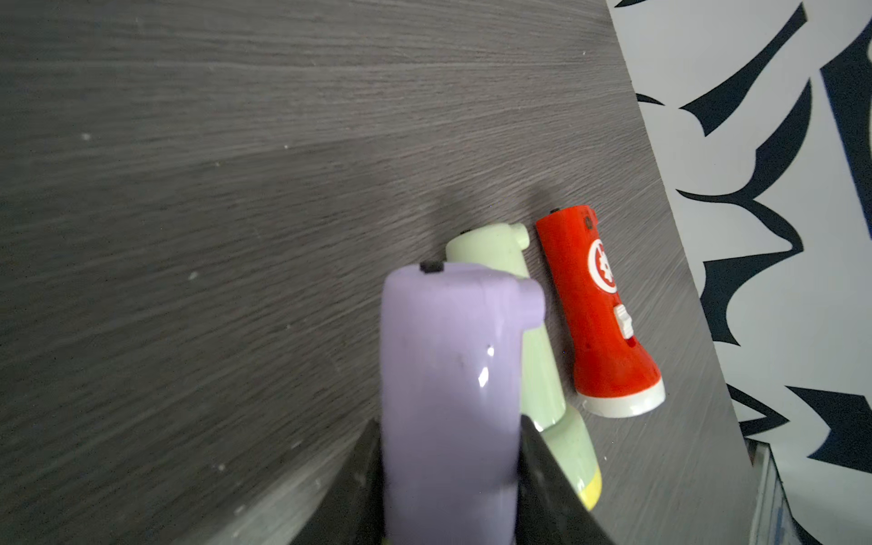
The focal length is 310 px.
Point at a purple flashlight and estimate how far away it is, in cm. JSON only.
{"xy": [448, 359], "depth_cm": 6.2}
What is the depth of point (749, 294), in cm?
39.5
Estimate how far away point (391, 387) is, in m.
0.067
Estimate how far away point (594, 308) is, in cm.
18.0
